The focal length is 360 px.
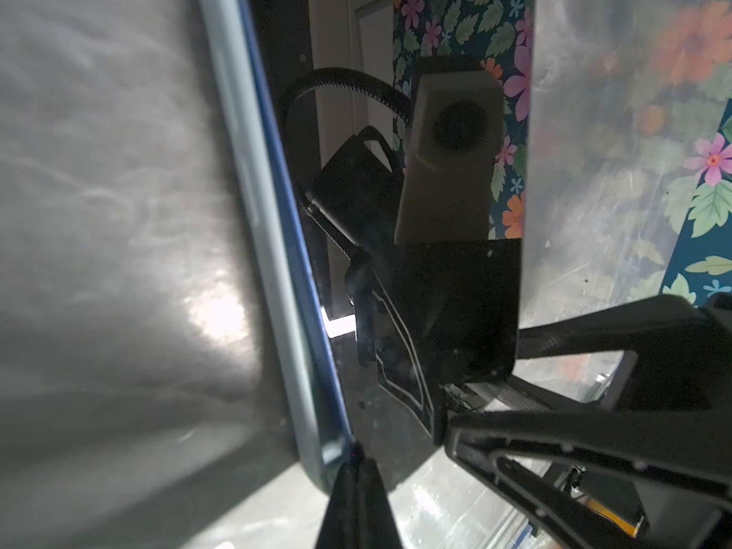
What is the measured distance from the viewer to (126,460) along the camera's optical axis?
0.218ft

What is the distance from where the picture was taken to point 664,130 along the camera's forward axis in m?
0.269

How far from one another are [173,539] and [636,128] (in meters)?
0.287

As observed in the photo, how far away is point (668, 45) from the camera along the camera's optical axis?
8.47 inches

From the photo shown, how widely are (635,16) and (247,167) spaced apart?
201mm

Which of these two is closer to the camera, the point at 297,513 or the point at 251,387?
the point at 251,387

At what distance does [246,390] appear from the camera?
81 mm

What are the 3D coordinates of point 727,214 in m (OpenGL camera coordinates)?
(0.504, 0.078, -0.508)

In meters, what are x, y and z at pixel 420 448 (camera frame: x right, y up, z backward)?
(0.022, -0.067, -0.147)

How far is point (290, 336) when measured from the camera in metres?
0.080

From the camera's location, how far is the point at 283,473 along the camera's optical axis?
9.7 centimetres

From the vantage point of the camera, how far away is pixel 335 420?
3.77 inches

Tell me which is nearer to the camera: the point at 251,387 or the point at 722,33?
the point at 251,387

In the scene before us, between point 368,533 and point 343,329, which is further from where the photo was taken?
point 343,329

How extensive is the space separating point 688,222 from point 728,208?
0.044m

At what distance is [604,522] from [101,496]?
120mm

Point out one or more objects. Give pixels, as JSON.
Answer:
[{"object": "phone case", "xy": [250, 201]}]

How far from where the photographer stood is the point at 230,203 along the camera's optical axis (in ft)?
0.214
